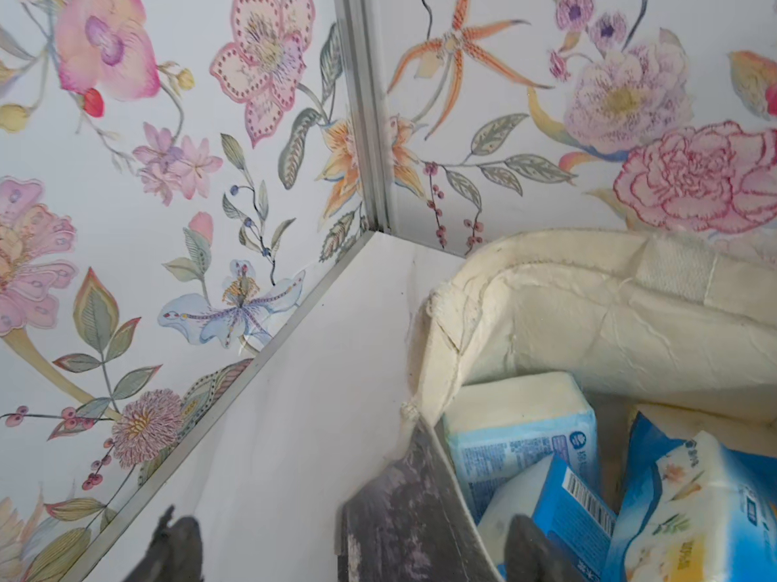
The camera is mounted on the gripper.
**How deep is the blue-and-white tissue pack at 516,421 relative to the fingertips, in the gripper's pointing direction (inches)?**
7 in.

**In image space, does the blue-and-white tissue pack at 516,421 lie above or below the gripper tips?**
Above.

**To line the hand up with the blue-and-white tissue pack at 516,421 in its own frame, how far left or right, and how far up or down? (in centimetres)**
Right by 11 cm; down by 12 cm.

